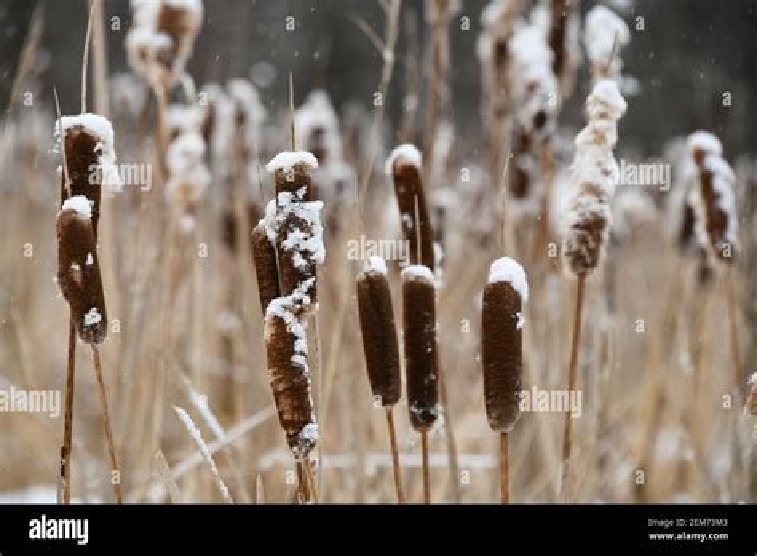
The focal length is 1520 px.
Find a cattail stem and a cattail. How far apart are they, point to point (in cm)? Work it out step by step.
Cattail stem: at (572, 387), depth ≈ 129.9 cm
Cattail: at (588, 221), depth ≈ 127.6 cm
Offset in the image plane ≈ 14.2 cm
Depth offset = 129.9 - 127.6 = 2.3 cm
Straight-line distance = √(offset in the image plane² + depth offset²) = √(14.2² + 2.3²) = 14.4 cm
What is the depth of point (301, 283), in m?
1.10
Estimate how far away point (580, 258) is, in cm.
128.3
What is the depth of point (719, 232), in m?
1.49
